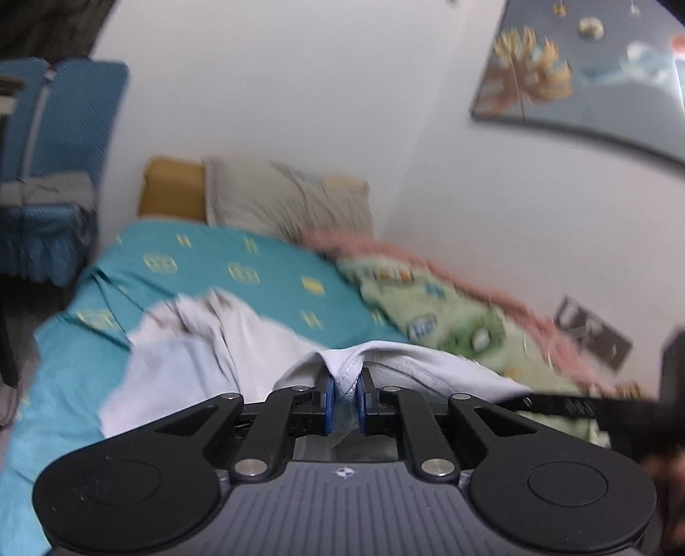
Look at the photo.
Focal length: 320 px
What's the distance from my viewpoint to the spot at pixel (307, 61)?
~104.1 centimeters
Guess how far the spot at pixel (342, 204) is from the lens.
~122.7 centimeters
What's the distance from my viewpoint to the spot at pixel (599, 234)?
~69.9 centimeters
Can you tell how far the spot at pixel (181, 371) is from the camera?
~36.0 centimeters
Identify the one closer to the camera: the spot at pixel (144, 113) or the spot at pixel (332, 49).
the spot at pixel (144, 113)
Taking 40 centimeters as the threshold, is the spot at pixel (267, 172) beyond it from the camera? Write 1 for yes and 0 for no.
1
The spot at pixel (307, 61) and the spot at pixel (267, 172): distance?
~54.0 centimeters
